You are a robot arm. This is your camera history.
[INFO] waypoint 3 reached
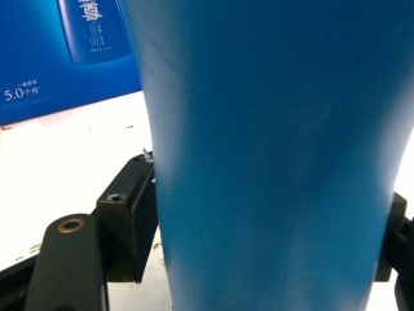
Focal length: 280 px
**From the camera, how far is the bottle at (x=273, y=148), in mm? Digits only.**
48

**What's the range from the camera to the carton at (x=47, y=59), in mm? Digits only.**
292

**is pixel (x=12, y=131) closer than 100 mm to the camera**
No

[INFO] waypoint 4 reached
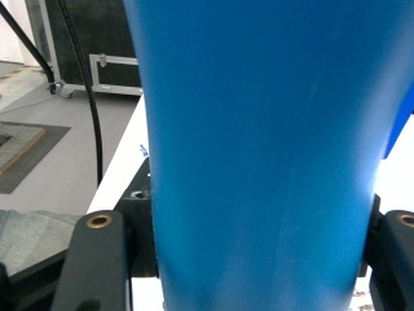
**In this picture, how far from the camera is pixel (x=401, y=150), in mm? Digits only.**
431

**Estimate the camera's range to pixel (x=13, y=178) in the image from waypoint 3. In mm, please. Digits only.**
227

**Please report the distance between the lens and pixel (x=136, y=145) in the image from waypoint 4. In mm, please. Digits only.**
383

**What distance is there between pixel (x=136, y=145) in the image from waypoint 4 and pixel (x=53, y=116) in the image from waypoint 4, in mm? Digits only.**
1738

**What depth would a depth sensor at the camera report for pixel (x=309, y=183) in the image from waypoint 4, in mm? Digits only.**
51

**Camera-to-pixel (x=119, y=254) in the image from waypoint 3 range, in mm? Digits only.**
75

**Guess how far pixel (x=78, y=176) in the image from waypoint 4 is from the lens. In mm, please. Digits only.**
1367

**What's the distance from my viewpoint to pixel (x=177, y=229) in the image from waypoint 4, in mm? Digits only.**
63

